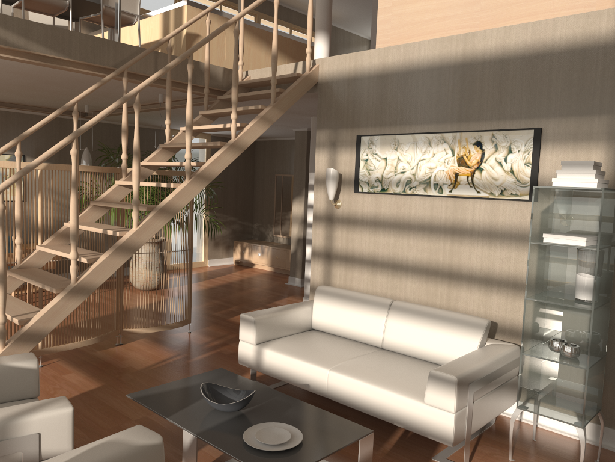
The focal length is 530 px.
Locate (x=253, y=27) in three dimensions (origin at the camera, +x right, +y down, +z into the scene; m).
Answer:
(-0.70, -2.64, 6.91)

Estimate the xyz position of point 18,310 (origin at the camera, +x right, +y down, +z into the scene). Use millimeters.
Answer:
(-1857, 512, 3428)

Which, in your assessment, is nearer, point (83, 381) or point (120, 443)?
point (120, 443)

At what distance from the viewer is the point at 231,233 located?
10116mm

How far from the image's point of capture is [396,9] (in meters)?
4.49

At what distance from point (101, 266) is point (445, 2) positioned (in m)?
3.24

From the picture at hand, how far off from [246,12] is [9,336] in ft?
12.2

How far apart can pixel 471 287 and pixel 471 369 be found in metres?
1.07

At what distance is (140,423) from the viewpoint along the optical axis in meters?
3.40

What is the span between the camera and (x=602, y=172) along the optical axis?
293cm

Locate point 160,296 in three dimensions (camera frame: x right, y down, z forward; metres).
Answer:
(-1.96, 0.87, 7.08)

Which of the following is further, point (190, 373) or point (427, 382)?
point (190, 373)

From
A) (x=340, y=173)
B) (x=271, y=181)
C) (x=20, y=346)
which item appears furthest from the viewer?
(x=271, y=181)

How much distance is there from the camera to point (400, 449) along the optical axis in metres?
3.19

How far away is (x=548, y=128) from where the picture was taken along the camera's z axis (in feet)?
11.5

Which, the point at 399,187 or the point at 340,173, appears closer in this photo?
the point at 399,187

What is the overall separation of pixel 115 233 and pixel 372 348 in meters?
1.98

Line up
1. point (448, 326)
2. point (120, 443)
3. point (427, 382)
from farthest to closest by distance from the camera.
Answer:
point (448, 326), point (427, 382), point (120, 443)

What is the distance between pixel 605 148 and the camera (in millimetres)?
3292

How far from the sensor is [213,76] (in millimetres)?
5285

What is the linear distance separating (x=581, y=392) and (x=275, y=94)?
3.13 metres

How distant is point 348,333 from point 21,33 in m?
3.32

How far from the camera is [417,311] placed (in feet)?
12.2
